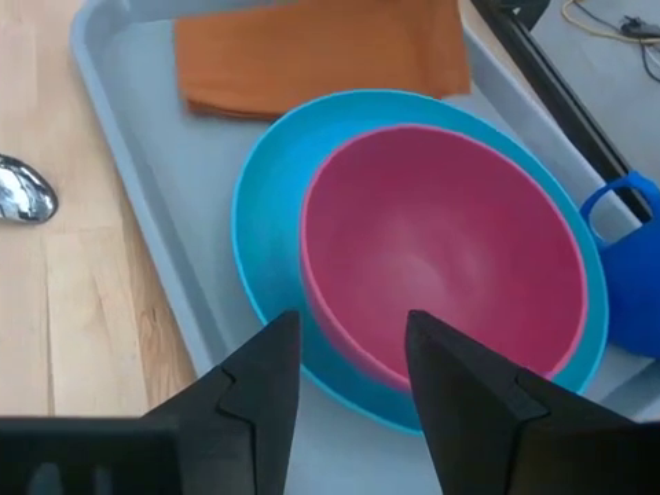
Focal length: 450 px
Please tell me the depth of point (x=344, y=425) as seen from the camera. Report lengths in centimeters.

24.6 cm.

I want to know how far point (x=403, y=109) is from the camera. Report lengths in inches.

13.4 in.

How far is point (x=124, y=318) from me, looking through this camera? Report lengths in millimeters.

243 mm.

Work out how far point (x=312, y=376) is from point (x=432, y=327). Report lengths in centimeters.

15.0 cm.

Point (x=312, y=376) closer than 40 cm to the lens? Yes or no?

Yes.

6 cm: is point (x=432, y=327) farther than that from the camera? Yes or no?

Yes.

